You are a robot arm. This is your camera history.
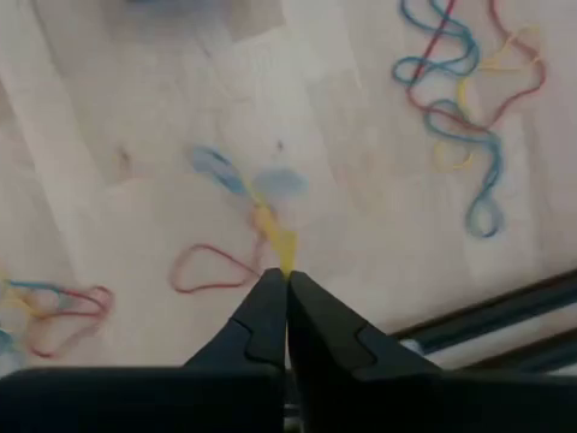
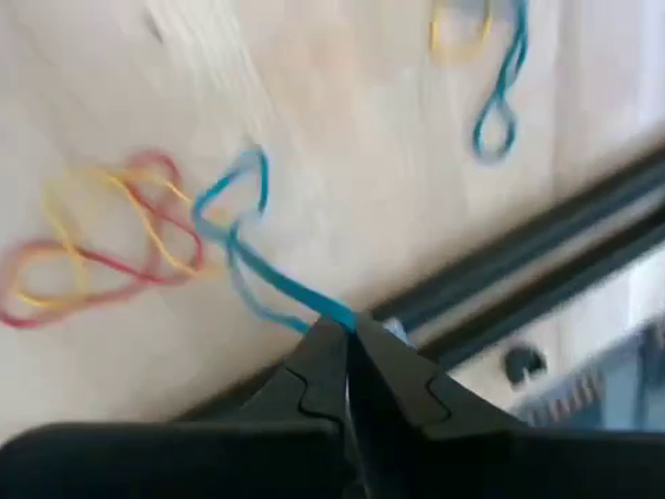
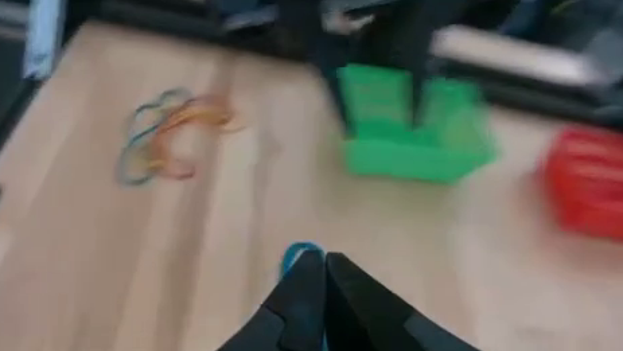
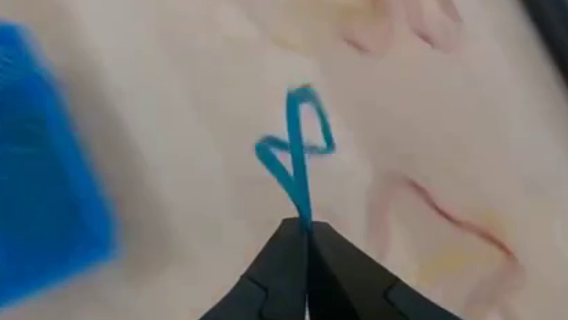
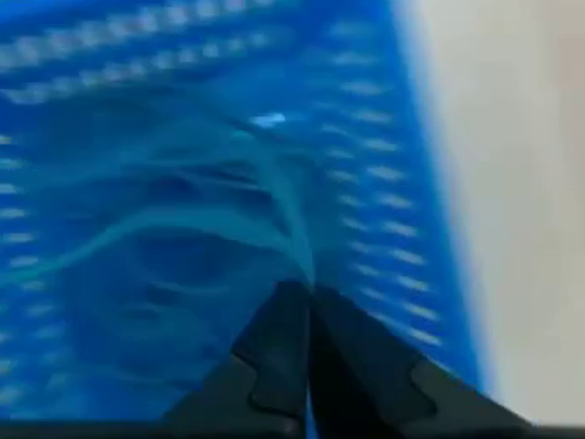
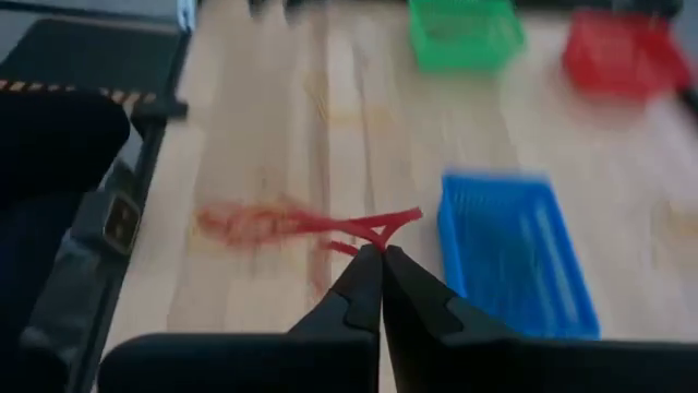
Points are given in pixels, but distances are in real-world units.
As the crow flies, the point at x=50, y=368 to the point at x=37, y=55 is 154.3 centimetres.
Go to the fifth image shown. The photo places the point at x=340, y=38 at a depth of 14.0 centimetres.
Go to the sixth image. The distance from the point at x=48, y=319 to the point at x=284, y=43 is 40.9 centimetres.
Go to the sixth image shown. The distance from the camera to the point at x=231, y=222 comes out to 34.9 centimetres.
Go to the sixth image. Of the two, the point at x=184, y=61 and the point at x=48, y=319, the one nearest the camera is the point at x=48, y=319.
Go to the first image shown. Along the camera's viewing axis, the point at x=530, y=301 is 36.1 centimetres out.
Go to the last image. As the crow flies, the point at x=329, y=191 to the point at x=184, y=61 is 26.5 centimetres.
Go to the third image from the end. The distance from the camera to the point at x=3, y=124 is 30.1 centimetres.
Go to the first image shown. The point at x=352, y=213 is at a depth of 34.3 centimetres.
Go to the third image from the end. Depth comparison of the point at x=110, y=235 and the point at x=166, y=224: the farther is the point at x=166, y=224.
